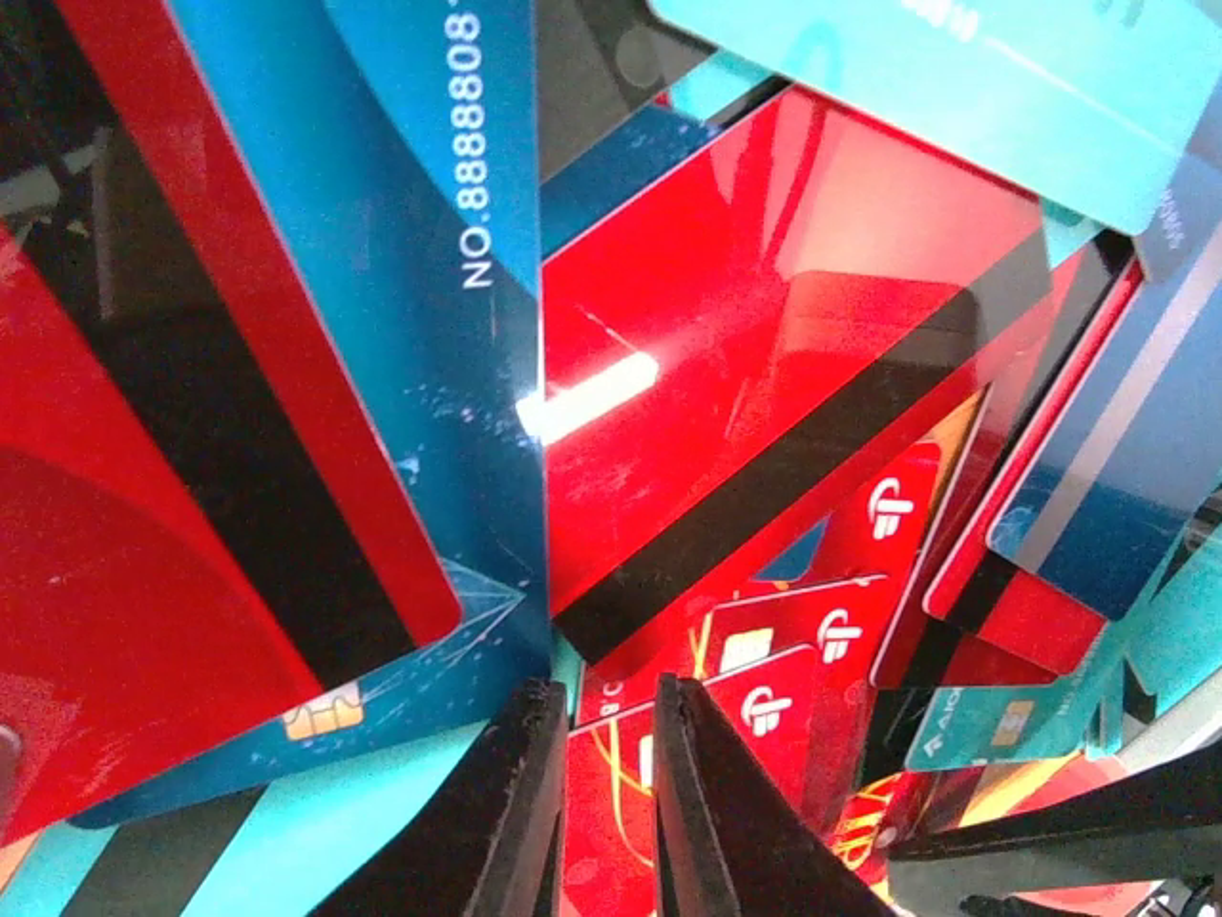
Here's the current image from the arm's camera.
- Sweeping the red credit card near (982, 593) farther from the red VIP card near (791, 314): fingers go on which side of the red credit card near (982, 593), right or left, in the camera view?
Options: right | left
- left
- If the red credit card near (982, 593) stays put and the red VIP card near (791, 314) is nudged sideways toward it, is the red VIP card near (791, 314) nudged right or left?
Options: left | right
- right
